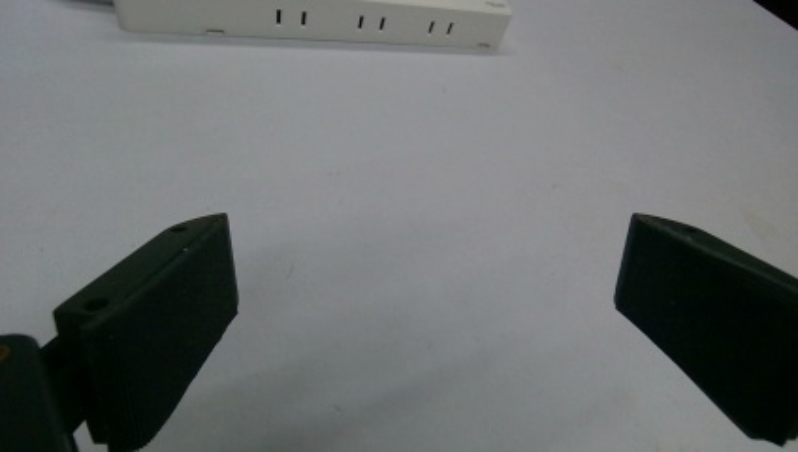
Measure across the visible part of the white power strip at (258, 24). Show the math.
Actual size ≈ 21.0 cm
Edge pixels: (121, 24), (507, 24)
Apparent size = 507 − 121 = 386 px
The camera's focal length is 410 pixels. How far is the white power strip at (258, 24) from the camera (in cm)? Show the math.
Distance = focal length × actual size ÷ apparent size = 410 × 21.0 ÷ 386 = 22.3 cm
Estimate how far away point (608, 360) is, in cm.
15.1
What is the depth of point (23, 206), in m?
0.129
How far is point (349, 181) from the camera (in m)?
0.170
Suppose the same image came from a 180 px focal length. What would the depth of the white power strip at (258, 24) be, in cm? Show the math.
Distance = focal length × actual size ÷ apparent size = 180 × 21.0 ÷ 386 = 9.8 cm
